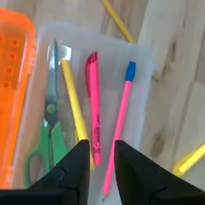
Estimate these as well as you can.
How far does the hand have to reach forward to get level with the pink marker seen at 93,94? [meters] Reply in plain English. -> Along the gripper's pointing direction, the pink marker seen at 93,94 lies ahead of the fingertips by 0.144 meters.
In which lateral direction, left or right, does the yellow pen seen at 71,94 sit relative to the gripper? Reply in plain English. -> Relative to my fingers, the yellow pen seen at 71,94 is on my left.
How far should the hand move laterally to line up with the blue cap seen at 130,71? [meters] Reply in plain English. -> Relative to the jaws, the side-to-side position of the blue cap seen at 130,71 is 0.045 meters right.
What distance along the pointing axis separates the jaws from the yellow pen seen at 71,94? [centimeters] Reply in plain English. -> Along where the gripper points, the separation between its tips and the yellow pen seen at 71,94 is 13.9 centimeters.
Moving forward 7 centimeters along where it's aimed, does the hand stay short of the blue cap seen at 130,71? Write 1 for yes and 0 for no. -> 1
